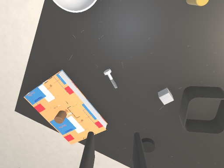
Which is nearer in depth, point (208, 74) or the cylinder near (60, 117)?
Point (208, 74)
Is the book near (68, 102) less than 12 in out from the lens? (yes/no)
No
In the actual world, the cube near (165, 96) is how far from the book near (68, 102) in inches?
10.2 in
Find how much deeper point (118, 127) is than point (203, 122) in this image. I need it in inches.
2.8 in
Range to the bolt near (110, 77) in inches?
16.1 in
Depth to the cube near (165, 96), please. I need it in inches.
15.6 in
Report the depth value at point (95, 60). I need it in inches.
16.0 in
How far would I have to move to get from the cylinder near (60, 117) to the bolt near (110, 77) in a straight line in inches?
7.0 in
